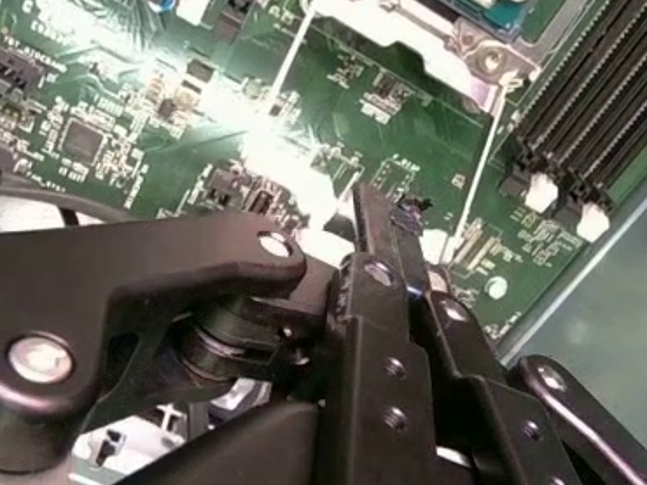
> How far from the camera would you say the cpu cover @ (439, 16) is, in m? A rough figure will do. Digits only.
0.20
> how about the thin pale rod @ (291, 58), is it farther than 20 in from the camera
No.
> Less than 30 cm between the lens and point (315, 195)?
Yes.
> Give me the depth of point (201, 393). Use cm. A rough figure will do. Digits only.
11
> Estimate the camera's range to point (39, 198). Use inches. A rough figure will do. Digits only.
9
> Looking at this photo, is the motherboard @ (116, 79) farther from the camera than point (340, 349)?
Yes.
